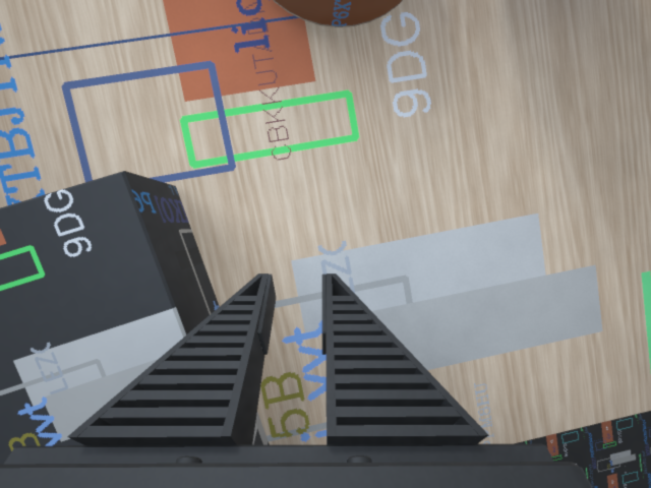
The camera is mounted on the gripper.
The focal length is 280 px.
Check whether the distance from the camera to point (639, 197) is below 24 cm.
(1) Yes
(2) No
(1) Yes

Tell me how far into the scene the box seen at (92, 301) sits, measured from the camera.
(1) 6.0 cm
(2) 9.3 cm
(2) 9.3 cm

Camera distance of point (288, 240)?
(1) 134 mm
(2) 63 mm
(1) 134 mm

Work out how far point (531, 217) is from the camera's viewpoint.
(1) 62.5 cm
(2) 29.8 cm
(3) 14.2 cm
(3) 14.2 cm

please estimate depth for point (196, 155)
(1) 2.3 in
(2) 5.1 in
(2) 5.1 in

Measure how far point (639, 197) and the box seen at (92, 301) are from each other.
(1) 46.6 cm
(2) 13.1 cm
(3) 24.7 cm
(3) 24.7 cm

